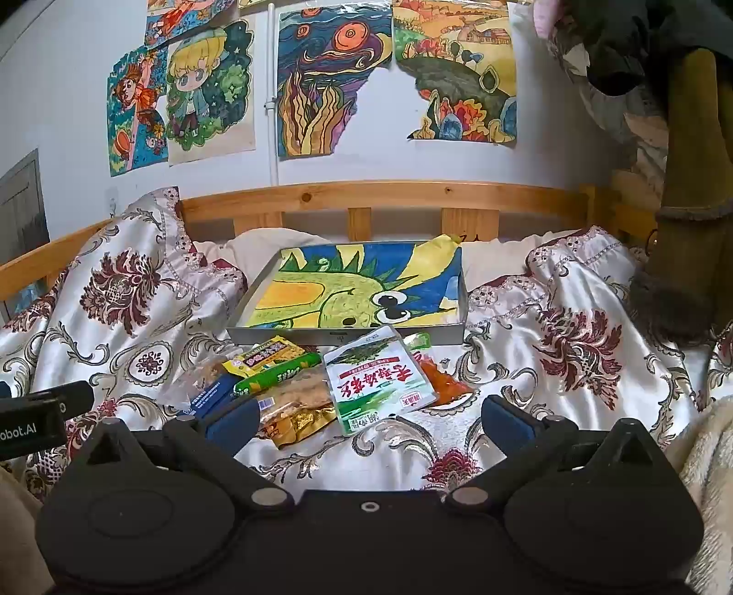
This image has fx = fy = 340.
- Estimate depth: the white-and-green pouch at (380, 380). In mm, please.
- It's about 351 millimeters away.
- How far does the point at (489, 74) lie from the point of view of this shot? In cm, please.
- It's 56.6 centimeters away.
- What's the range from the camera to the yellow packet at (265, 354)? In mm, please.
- I'd estimate 427 millimeters.
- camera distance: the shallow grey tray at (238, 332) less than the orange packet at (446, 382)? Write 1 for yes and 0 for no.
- 0
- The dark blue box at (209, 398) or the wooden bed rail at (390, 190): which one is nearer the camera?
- The dark blue box sits closer.
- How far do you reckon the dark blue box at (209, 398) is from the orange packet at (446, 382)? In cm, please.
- They're about 27.0 centimeters apart.
